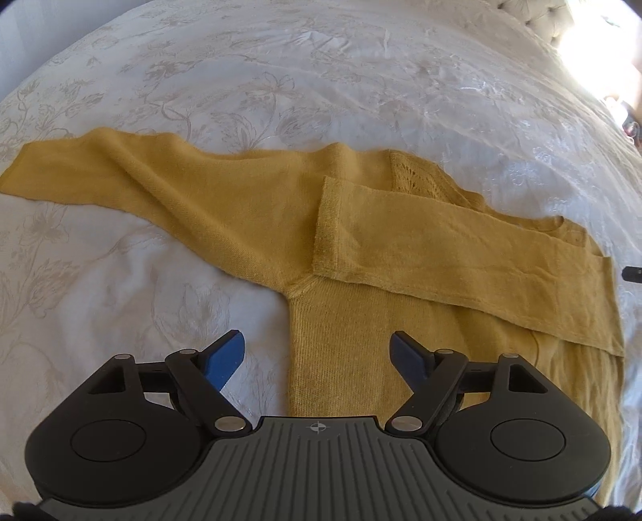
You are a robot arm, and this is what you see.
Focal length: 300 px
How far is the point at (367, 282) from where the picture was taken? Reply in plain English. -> Approximately 21.5 cm.
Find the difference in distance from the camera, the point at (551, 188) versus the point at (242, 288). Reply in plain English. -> The gap is 10.0 cm.
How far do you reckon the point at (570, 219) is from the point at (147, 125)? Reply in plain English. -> That's roughly 53.8 cm.
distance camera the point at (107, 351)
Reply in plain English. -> I'd estimate 16.8 cm.
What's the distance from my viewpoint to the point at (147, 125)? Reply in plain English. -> Around 26.0 cm.
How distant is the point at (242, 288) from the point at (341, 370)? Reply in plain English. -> Best guess: 8.8 cm.
